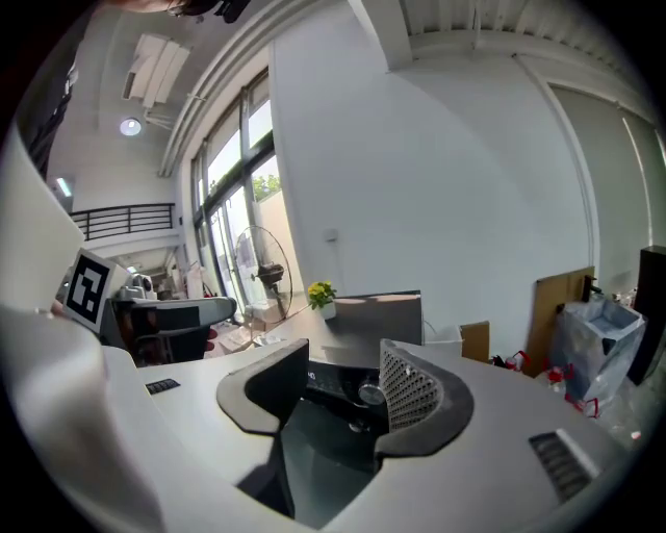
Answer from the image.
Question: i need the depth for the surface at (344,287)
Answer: 1181 mm

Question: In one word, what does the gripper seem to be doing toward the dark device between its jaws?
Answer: Reaching

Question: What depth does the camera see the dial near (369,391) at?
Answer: 288 mm

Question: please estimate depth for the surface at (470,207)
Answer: 718 mm

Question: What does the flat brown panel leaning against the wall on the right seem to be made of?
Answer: It seems to be made of cardboard.

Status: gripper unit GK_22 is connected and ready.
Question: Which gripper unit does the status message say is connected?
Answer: The connected gripper unit is GK_22.

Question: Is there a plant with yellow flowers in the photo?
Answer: Yes, there is a small plant with yellow flowers.

